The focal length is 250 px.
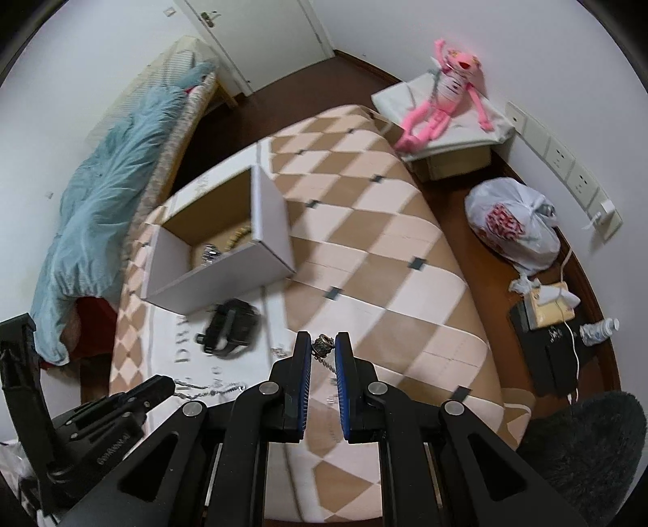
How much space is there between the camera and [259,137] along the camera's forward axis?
1.33 meters

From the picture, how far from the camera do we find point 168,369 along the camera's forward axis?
281 mm

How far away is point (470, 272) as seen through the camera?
0.60m

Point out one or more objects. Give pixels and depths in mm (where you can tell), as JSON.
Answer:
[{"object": "blue quilt", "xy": [109, 203]}, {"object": "white plastic bag", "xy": [510, 223], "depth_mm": 438}, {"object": "pink plush toy", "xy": [442, 93], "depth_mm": 552}, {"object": "dark fluffy stool", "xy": [583, 454]}, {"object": "thin gold chain", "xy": [323, 347]}]

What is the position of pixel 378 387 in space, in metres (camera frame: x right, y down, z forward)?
(0.019, 0.037, 0.075)

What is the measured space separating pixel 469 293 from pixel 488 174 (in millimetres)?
735

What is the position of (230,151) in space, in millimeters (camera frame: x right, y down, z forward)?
(-595, -810, 1402)

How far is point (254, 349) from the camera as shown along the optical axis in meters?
0.25

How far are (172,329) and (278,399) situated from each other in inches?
12.16

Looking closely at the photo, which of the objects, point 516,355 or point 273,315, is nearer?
point 273,315

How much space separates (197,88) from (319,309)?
1.75 metres

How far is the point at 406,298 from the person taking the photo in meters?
0.21

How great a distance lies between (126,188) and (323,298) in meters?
0.69

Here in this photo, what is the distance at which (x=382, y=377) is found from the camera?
19.1 centimetres

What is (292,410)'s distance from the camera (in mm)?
70

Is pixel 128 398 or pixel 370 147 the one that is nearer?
pixel 128 398

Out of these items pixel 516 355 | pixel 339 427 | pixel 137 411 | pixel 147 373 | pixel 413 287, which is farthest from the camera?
pixel 516 355

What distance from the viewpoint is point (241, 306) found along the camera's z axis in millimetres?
243
